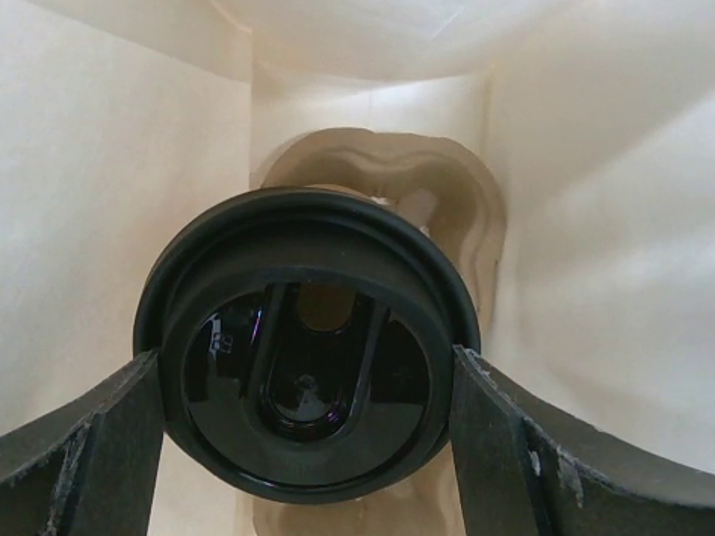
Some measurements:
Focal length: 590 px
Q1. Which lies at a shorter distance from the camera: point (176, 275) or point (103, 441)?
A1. point (103, 441)

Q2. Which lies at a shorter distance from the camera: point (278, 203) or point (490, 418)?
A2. point (490, 418)

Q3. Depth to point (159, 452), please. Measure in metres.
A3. 0.131 m

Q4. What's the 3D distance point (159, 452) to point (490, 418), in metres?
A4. 0.074 m

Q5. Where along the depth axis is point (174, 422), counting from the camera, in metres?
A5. 0.142 m

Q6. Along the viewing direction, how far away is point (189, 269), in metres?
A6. 0.145 m

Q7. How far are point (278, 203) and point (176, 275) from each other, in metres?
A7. 0.032 m

